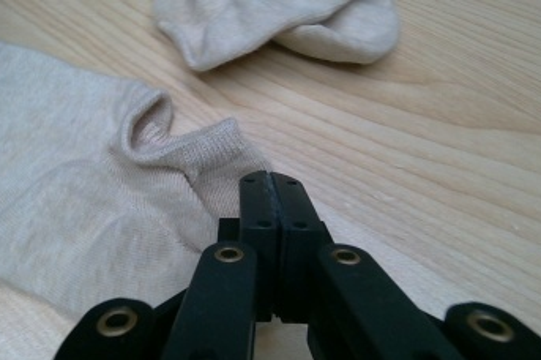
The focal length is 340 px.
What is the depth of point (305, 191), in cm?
9.0
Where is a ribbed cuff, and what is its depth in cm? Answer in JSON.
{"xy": [221, 138], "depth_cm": 10.2}
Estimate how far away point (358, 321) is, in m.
0.053
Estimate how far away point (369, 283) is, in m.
0.061
